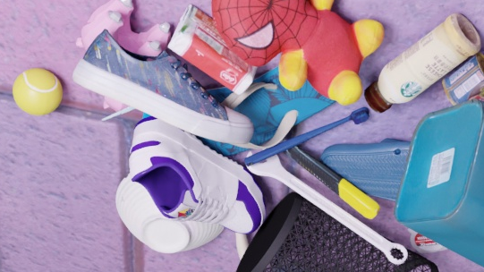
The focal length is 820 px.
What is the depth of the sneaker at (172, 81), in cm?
102.5
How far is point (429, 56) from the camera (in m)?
1.018
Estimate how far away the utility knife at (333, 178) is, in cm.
117.4
